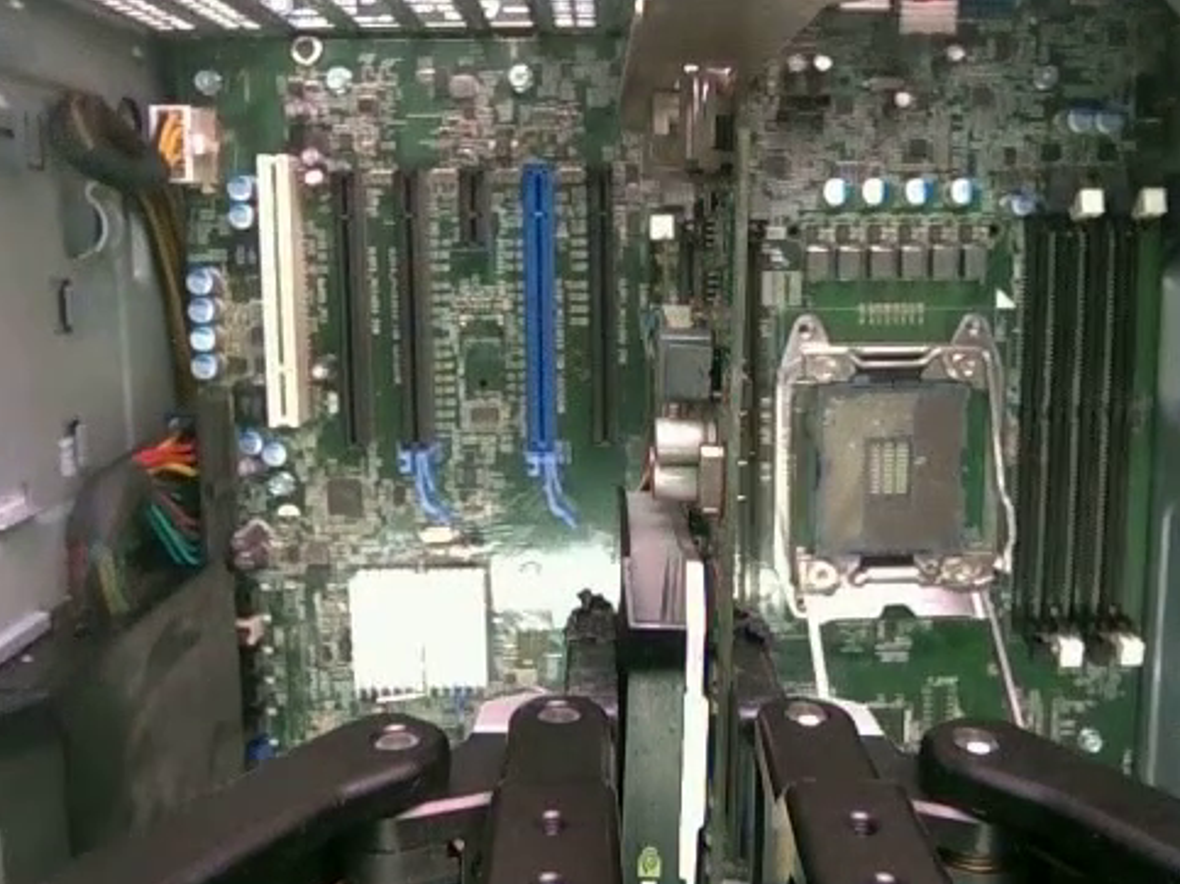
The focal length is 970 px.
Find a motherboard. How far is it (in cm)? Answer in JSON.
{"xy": [465, 286], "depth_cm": 31.5}
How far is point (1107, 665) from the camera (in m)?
0.31
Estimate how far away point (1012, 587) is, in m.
0.33
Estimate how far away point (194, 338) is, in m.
0.31
